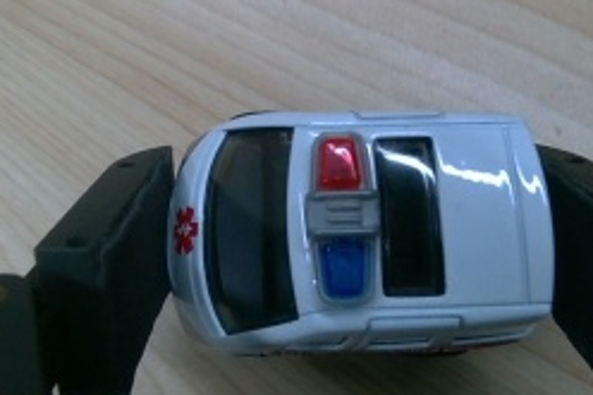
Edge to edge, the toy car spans 0.03 m.
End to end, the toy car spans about 0.06 m.
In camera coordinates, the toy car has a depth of 0.07 m.
